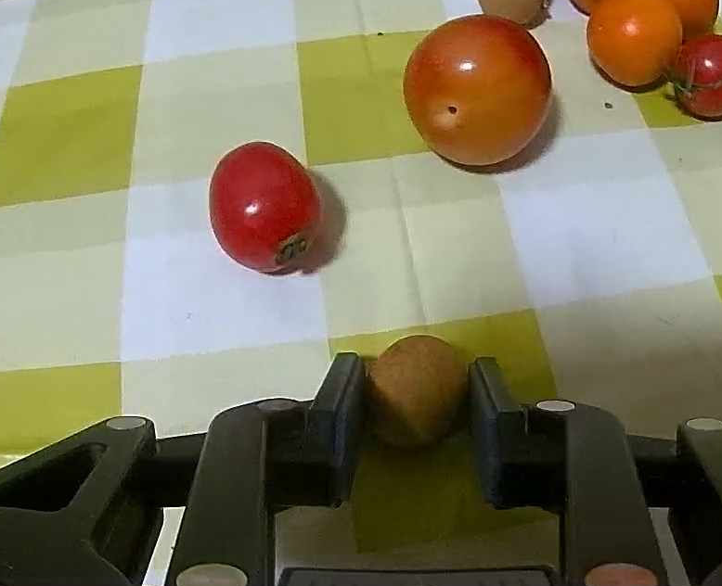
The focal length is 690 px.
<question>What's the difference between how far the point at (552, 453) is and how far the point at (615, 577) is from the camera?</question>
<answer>1.6 in</answer>
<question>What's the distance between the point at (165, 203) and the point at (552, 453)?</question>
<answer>5.7 in</answer>
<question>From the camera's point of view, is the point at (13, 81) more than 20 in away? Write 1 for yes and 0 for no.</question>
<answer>0</answer>
